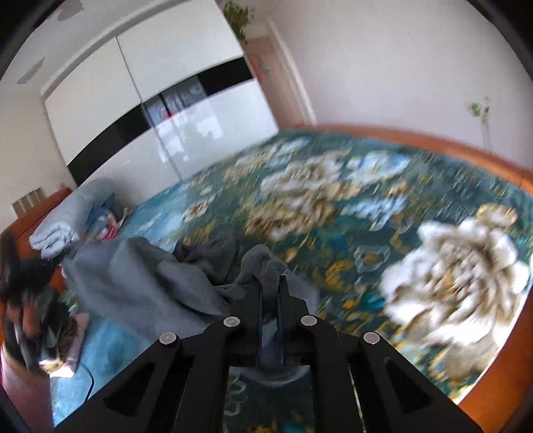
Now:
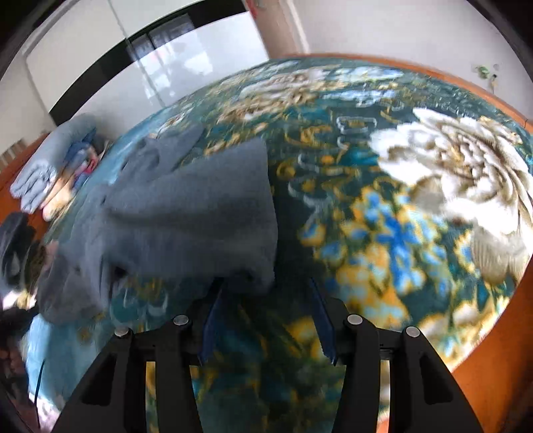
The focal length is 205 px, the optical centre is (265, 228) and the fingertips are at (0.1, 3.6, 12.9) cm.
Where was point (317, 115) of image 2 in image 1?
[338, 244]
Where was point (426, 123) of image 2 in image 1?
[428, 243]
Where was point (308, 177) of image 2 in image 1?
[335, 322]
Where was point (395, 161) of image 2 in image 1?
[398, 302]
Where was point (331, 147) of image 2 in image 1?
[350, 290]
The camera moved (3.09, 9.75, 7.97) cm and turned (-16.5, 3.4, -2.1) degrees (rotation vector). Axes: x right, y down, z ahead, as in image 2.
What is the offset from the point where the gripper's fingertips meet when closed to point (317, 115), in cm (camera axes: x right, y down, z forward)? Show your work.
Match in image 1: (338, 244)
Lens distortion: too large to triangulate
Depth by eye: about 25.7 cm
Right of the camera: about 7.6 cm
Down from the camera: about -16.3 cm
Offset = (right, down, depth) - fingertips = (7.6, -16.3, 25.7) - (0.1, 3.6, 12.9) = (7.5, -19.9, 12.8) cm
Is that point where the fingertips would close? no
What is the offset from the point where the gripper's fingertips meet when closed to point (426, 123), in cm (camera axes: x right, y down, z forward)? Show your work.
Match in image 1: (428, 243)
Lens distortion: too large to triangulate
Depth by eye: about 17.3 cm
Right of the camera: about 20.5 cm
Down from the camera: about -13.5 cm
Offset = (right, down, depth) - fingertips = (20.5, -13.5, 17.3) - (0.1, 3.6, 12.9) = (20.4, -17.1, 4.4) cm
Is that point where the fingertips would close? no
